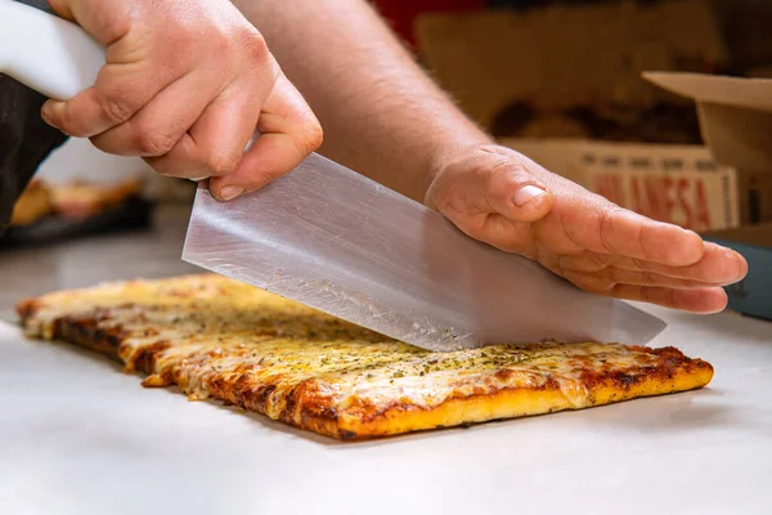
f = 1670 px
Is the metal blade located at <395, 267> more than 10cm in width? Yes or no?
No.
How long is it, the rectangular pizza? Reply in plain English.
It measures roughly 36.4cm.
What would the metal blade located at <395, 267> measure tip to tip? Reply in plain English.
My estimate is 26.3cm.
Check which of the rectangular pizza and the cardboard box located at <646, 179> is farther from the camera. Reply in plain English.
The cardboard box is further.
